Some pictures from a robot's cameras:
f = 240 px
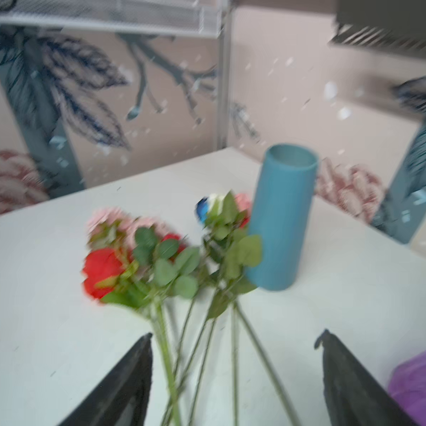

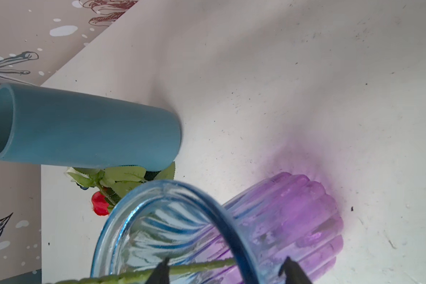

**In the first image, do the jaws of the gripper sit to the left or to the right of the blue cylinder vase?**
left

